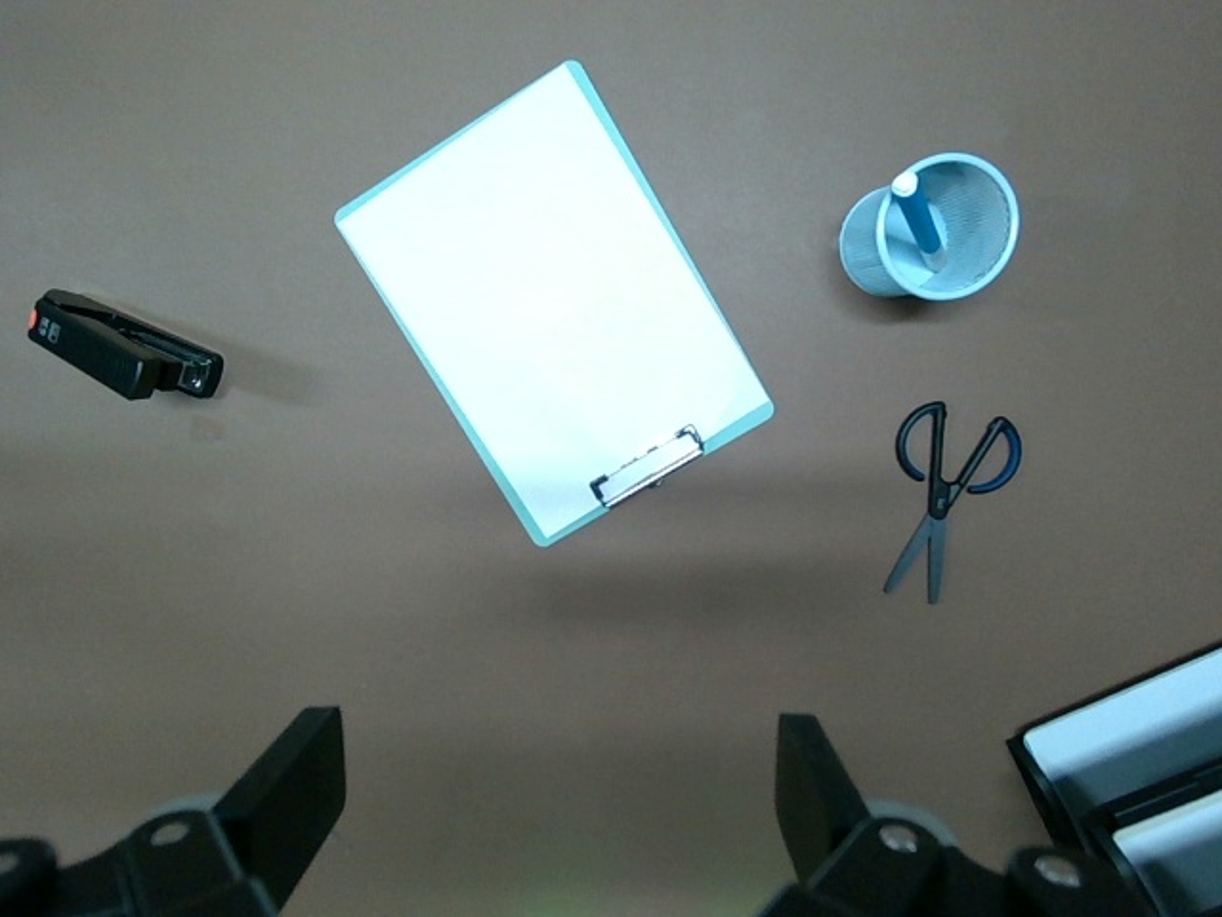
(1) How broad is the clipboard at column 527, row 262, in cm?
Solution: I'd put it at 21.9 cm.
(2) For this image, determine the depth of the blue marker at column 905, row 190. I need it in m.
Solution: That's 0.445 m.
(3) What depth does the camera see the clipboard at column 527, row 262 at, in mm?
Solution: 571 mm, roughly.
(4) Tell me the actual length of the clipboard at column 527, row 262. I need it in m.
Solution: I'd guess 0.307 m.
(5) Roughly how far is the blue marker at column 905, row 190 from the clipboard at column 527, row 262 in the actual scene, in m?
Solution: That's roughly 0.274 m.
